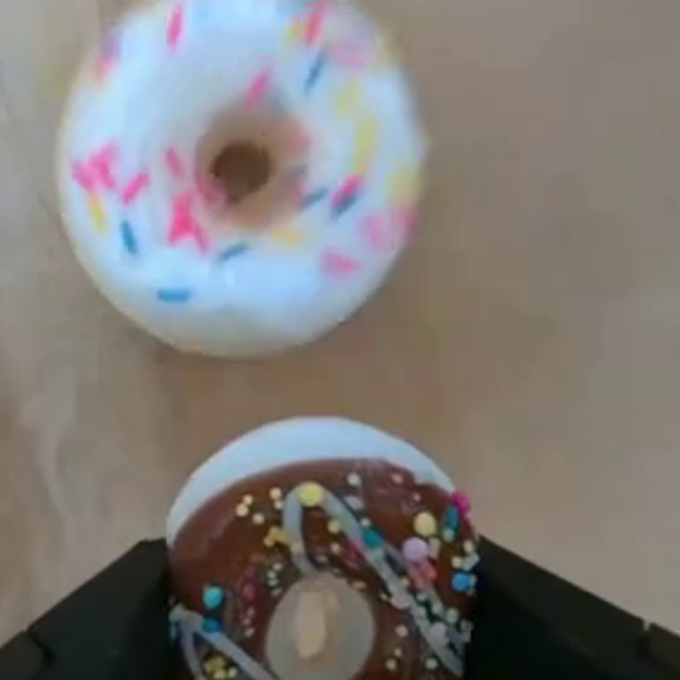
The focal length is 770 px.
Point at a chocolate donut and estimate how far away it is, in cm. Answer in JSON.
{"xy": [322, 533], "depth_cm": 8.4}
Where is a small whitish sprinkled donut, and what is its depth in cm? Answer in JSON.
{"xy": [241, 136], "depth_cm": 9.9}
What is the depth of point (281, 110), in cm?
9.5
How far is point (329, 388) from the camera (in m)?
0.123
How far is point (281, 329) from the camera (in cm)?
10.0
